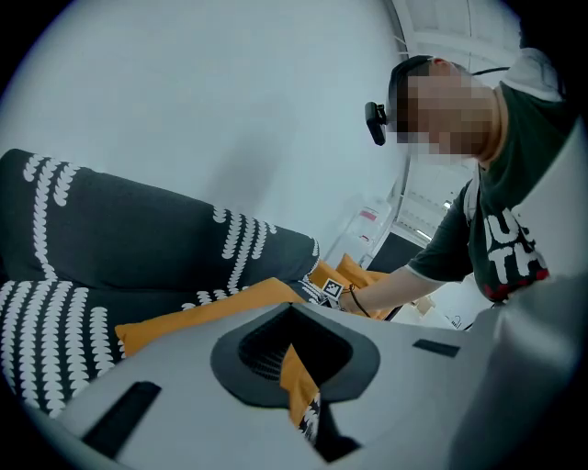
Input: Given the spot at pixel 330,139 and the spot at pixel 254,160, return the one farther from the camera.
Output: The spot at pixel 330,139.
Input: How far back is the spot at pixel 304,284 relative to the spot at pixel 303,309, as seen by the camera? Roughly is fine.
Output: 83cm.
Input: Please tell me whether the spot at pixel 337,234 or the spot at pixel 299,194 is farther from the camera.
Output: The spot at pixel 337,234.
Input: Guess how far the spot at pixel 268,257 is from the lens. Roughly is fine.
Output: 64cm.
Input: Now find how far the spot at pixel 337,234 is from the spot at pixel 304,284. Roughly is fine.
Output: 57cm.
